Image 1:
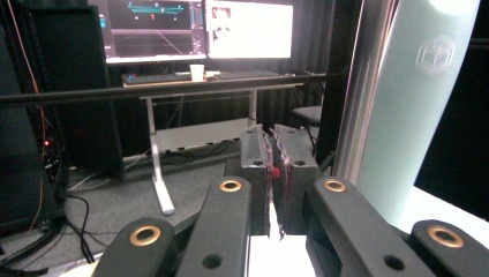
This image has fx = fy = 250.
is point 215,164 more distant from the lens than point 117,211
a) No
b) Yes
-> b
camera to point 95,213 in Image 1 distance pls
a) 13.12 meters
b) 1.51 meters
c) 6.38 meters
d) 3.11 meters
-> b
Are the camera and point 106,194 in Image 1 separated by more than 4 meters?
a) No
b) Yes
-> a
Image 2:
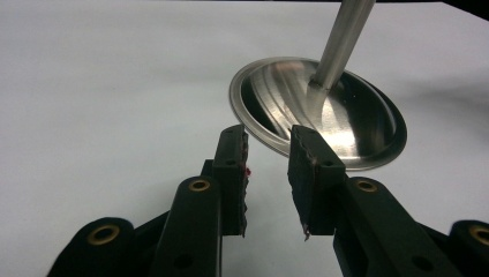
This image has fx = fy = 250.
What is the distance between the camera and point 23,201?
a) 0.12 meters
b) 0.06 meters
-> a
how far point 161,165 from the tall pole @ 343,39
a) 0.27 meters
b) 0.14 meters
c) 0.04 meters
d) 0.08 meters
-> b
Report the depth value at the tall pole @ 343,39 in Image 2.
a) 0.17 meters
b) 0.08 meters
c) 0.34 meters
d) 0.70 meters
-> a
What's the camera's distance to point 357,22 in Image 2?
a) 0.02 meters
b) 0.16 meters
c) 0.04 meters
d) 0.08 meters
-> b
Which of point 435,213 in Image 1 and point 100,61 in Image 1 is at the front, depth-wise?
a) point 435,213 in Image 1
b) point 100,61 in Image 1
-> a
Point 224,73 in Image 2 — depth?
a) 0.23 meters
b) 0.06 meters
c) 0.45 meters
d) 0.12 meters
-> a
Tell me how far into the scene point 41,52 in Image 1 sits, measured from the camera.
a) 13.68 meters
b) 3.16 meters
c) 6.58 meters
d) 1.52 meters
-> d
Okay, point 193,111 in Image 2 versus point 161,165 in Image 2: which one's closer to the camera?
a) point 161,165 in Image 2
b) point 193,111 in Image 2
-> a
